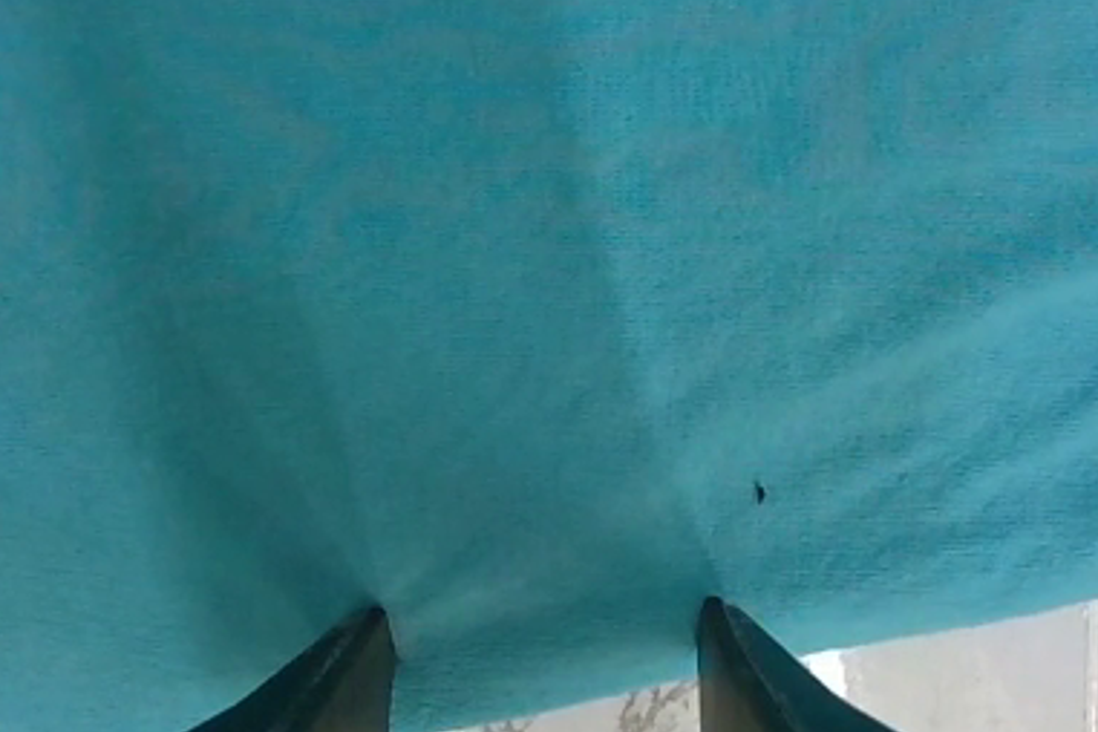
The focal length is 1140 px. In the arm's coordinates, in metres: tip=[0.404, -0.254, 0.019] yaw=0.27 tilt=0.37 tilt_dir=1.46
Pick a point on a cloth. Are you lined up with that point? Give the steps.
Cloth: at (549, 223)
Spot straight below the gripper: (533, 619)
Offset right in the image ≈ 0.003 m
Offset up in the image ≈ 0.054 m
Image right, in the arm's axes = (cos(yaw), sin(yaw)) = (cos(0.27), sin(0.27)) = (0.964, 0.267)
Image up, in the arm's axes = (-sin(yaw), cos(yaw)) = (-0.267, 0.964)
Move = offset right · image right + offset up · image up = 0.003 · (0.964, 0.267) + 0.054 · (-0.267, 0.964) = (-0.012, 0.053) m
Target = tip + move = (0.404, -0.254) + (-0.012, 0.053) = (0.392, -0.201) m
Length of the move = √((-0.012)² + 0.053²) = 0.054 m
Lined up (within 0.02 m)? 0.054 ≥ 0.02, so no
